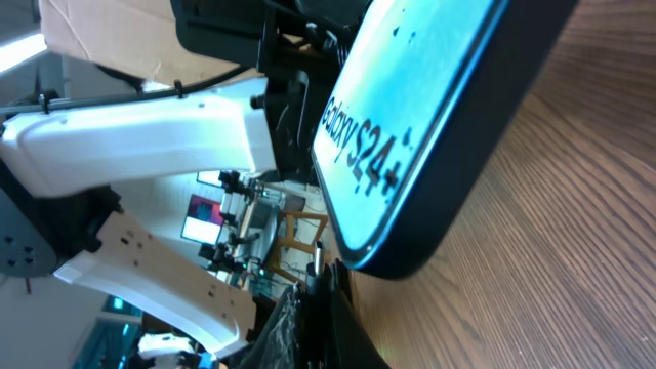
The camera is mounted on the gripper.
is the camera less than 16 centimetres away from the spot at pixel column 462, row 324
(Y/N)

N

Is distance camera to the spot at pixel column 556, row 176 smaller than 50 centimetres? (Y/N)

Y

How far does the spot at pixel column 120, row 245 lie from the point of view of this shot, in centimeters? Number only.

30.1

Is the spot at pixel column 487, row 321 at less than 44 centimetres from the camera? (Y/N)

Y

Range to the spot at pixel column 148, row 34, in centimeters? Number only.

72.0

